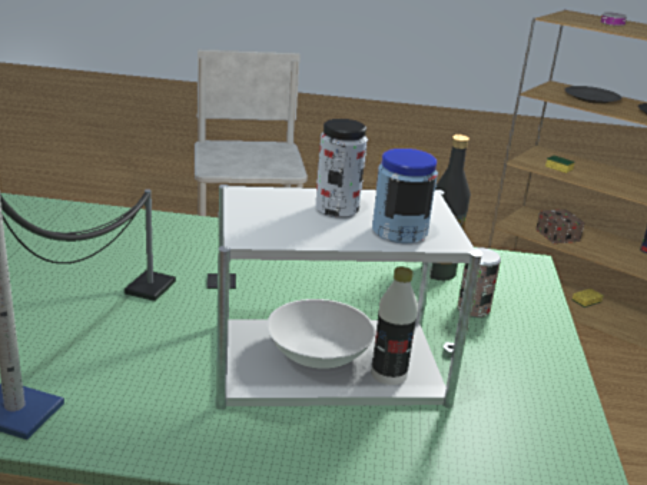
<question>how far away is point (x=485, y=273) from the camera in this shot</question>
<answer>1.5 m</answer>
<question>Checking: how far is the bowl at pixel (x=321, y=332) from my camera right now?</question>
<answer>1.4 m</answer>
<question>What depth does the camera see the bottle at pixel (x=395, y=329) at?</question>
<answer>1.2 m</answer>
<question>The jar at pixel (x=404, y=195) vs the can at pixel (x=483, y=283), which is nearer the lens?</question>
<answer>the jar</answer>
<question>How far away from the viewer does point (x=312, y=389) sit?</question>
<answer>1.2 m</answer>
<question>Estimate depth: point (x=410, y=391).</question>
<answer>1.3 m</answer>
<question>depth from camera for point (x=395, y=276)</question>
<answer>1.2 m</answer>
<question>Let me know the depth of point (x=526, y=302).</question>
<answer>1.6 m</answer>
